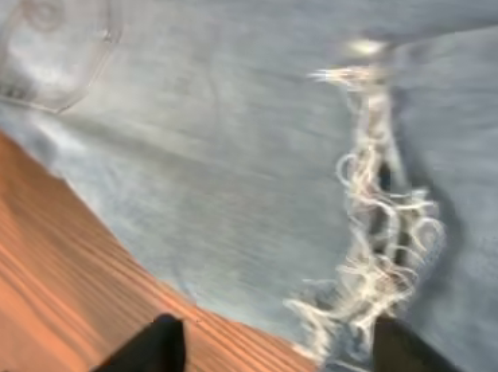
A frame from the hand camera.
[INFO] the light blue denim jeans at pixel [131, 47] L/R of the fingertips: left
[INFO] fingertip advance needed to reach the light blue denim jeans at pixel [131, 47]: 16.7 cm
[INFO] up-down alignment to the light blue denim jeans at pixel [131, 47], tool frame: up by 3.7 cm
